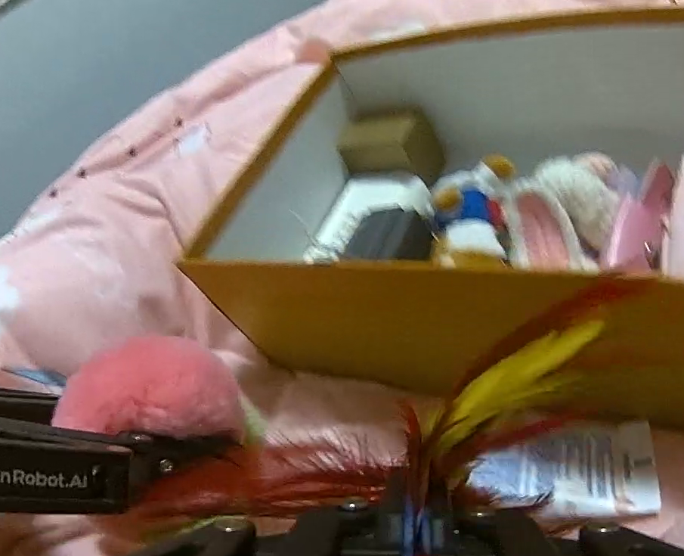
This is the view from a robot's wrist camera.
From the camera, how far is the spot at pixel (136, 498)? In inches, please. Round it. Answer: 6 in.
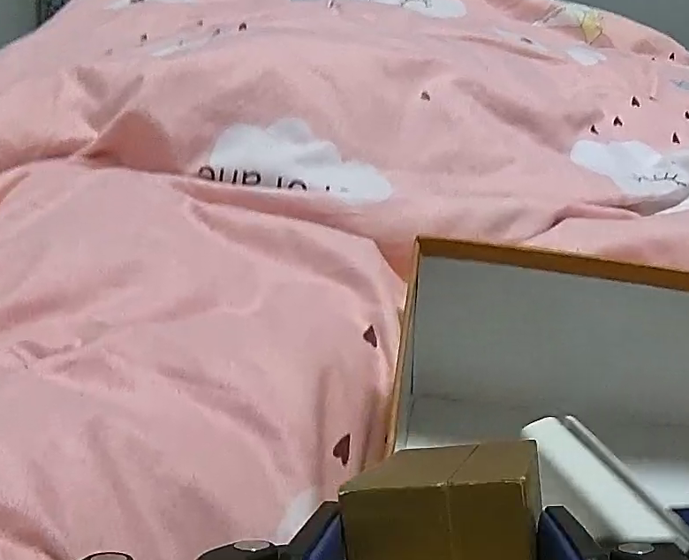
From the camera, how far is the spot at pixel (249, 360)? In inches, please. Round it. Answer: 12 in.
